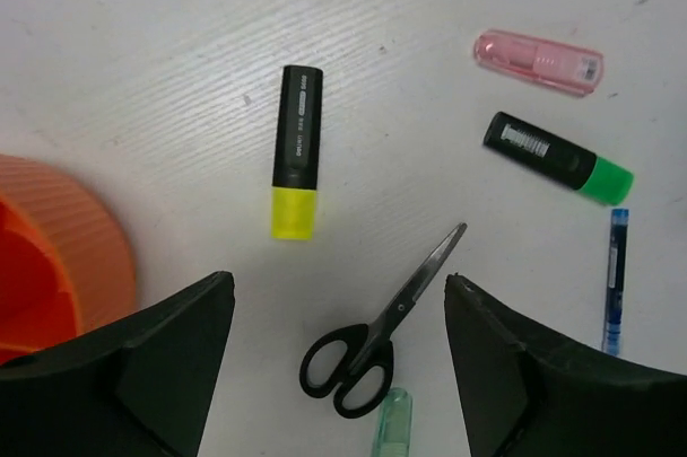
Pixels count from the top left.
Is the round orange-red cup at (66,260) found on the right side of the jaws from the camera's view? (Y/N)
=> N
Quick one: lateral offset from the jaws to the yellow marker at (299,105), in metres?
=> 0.028 left
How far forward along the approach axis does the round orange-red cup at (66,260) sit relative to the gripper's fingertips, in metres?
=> 0.029
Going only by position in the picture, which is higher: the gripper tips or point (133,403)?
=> the gripper tips
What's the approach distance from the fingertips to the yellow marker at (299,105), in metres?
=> 0.146
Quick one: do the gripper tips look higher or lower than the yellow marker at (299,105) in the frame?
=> lower
